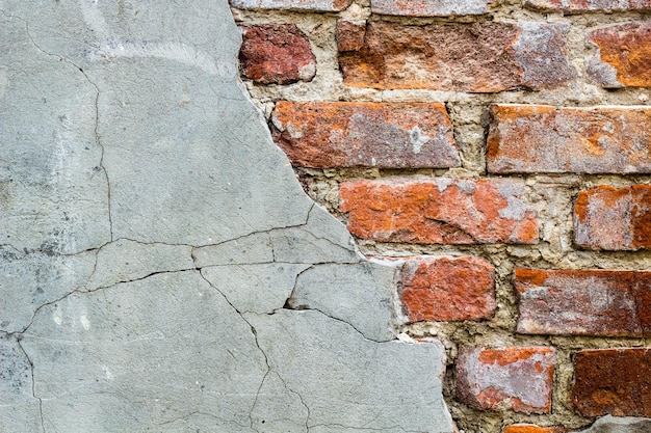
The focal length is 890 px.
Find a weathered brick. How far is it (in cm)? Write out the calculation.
Location: (456, 56)
Edge pixels: (339, 58), (566, 56)
Apparent size = √((566 − 339)² + (58 − 56)²) = 227 px
True size ≈ 26.0 cm
Depth = focal length × true size / apparent size = 890 × 26.0 / 227 = 101.9 cm
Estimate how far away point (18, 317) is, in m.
1.003
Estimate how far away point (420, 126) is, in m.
1.013
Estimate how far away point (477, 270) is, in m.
1.018
